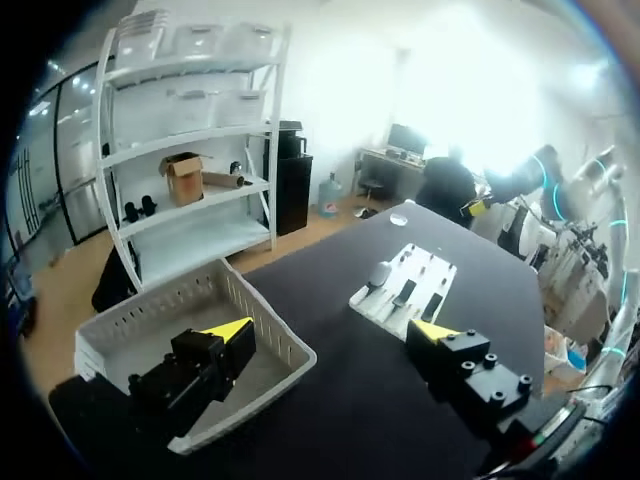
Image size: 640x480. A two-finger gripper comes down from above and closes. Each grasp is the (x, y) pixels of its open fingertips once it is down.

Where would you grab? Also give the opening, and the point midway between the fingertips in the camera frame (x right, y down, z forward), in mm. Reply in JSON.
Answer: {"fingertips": [[369, 273], [387, 284]], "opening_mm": 42, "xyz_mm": [94, 65, 394]}

